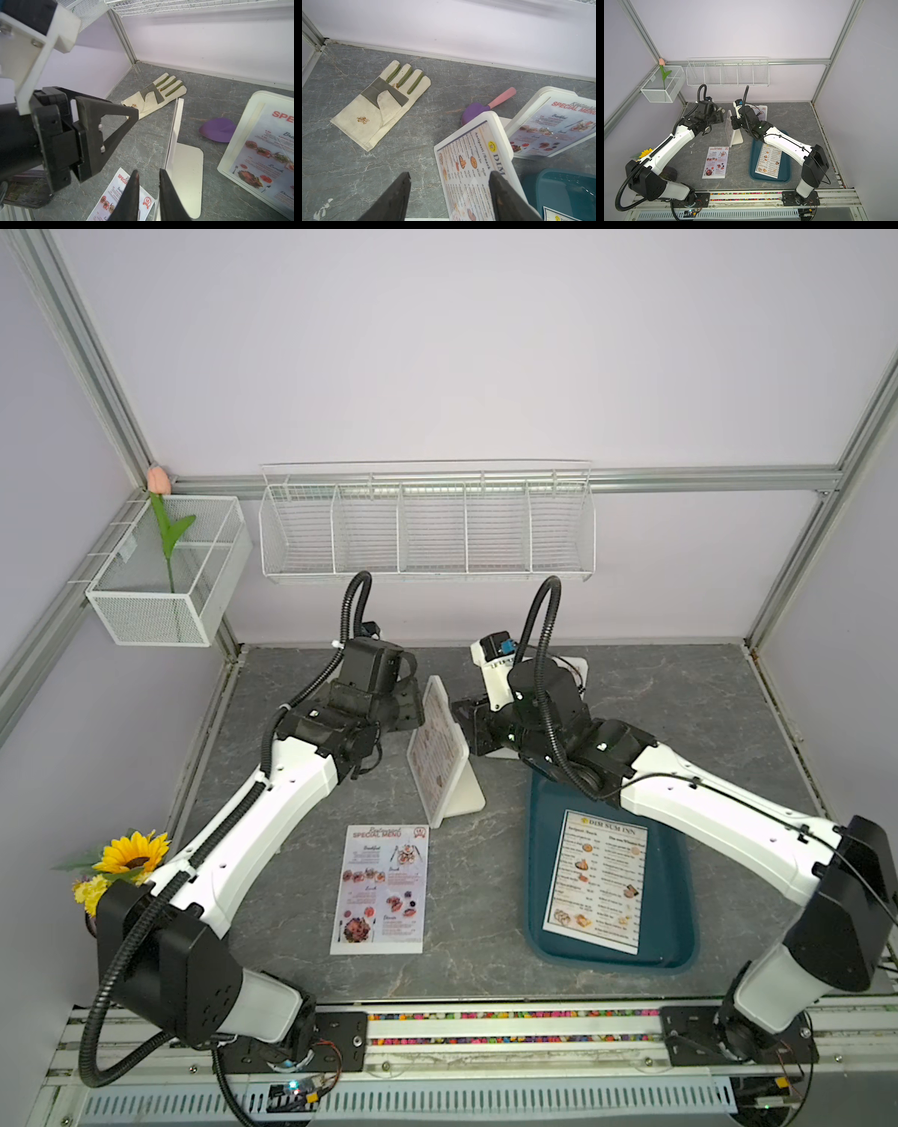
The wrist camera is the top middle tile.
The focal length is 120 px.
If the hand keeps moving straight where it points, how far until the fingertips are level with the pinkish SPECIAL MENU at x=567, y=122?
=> Projected onto the approach axis, the distance from the fingertips to the pinkish SPECIAL MENU at x=567, y=122 comes to 13.2 centimeters.
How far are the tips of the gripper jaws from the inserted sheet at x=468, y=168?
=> Measured at the fingertips, my distance to the inserted sheet at x=468, y=168 is 13.0 centimeters.
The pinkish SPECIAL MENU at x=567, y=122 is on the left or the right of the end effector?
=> Horizontally, the pinkish SPECIAL MENU at x=567, y=122 is offset from the gripper to the right.
